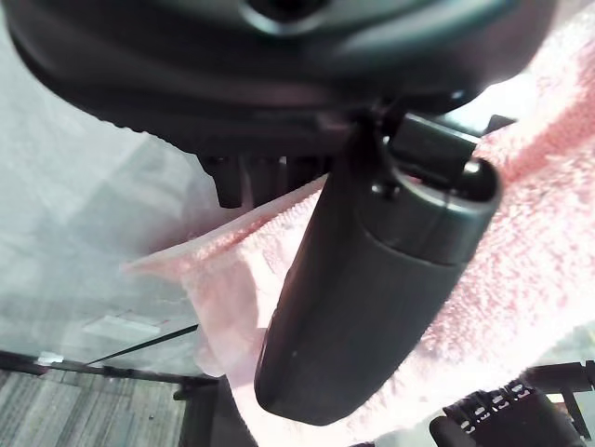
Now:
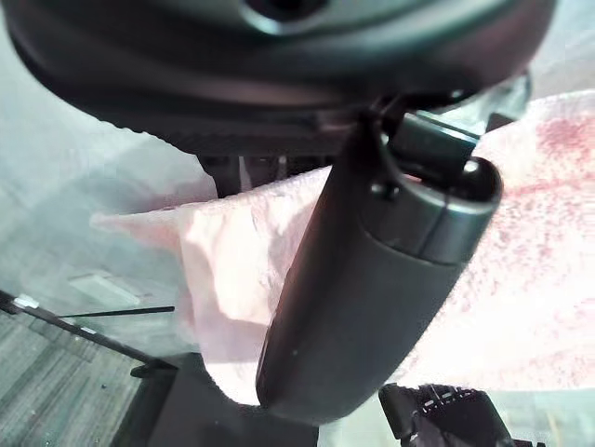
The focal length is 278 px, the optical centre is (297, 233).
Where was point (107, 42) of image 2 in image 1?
on the gripper
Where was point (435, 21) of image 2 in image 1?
on the gripper
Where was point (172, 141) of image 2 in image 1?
on the gripper
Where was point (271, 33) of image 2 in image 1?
on the gripper
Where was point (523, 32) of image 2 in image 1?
on the gripper
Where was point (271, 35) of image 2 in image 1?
on the gripper
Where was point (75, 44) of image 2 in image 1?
on the gripper
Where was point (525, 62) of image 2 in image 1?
on the gripper
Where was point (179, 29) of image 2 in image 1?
on the gripper
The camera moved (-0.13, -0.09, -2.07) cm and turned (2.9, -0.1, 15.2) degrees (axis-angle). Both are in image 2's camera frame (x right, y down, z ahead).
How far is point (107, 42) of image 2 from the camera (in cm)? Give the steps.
In image 1: it moves with the camera, so can't triangulate
Depth by eye ≈ 4.0 cm
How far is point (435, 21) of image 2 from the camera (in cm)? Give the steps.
In image 1: it moves with the camera, so can't triangulate
Depth by eye ≈ 4.0 cm
